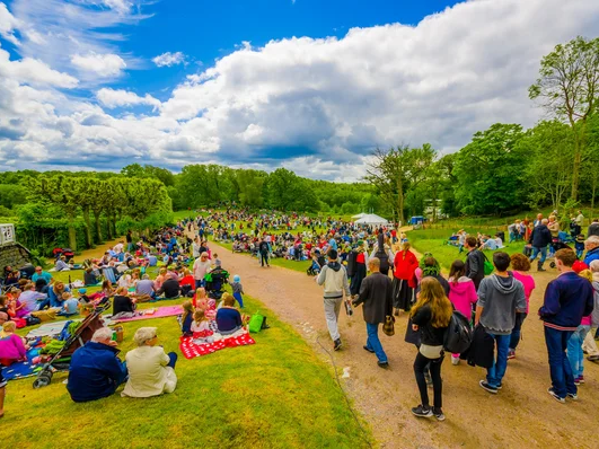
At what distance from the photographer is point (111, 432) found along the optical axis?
11.4 feet

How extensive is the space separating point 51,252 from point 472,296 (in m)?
27.7

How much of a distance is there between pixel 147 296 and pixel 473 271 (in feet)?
34.1

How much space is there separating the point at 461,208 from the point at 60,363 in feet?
143

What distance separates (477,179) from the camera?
36.0m

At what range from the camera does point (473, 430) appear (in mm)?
3585

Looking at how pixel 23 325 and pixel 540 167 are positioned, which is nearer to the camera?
pixel 23 325

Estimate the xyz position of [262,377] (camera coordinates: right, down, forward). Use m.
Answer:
(-0.60, 2.50, 4.66)

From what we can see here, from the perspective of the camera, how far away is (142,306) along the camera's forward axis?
984 cm

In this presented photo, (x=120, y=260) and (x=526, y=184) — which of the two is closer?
(x=120, y=260)

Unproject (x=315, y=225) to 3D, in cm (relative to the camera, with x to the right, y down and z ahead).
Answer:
(236, 10, 4135)

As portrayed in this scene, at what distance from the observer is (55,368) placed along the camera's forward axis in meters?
5.53

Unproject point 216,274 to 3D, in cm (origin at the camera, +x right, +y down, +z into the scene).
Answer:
(-300, 182, 1037)

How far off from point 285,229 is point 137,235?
17862mm

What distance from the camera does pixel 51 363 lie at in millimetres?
5435

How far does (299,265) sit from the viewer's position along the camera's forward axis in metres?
17.1

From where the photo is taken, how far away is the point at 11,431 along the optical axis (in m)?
3.70

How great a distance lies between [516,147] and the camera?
1336 inches

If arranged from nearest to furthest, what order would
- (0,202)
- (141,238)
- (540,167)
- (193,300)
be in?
(193,300) → (540,167) → (141,238) → (0,202)

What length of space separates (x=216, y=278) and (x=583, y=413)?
9605mm

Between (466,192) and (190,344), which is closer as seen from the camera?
(190,344)

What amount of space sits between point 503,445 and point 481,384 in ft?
3.59

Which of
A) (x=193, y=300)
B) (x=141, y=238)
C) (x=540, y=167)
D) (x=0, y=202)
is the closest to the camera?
(x=193, y=300)
